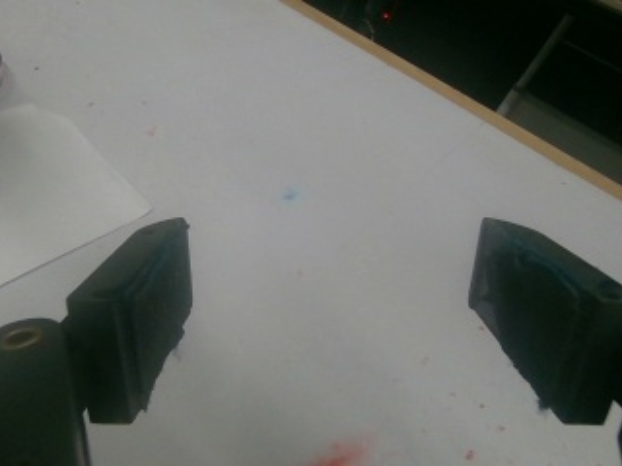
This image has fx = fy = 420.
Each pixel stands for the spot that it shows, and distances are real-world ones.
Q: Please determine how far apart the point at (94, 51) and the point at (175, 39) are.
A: 0.075 meters
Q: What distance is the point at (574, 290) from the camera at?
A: 0.070 meters
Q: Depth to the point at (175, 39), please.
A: 0.355 meters
